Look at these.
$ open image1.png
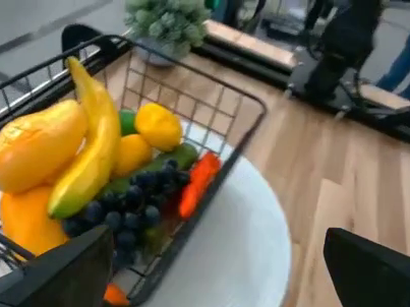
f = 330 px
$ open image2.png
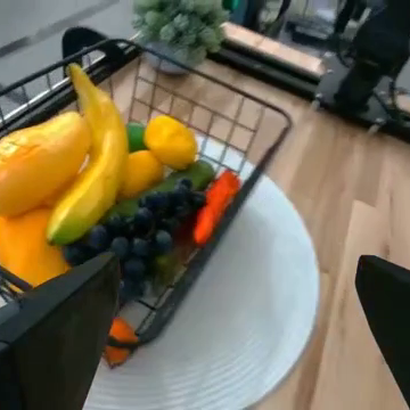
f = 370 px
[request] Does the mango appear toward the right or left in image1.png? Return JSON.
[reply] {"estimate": "left"}
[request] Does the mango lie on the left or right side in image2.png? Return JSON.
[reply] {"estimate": "left"}
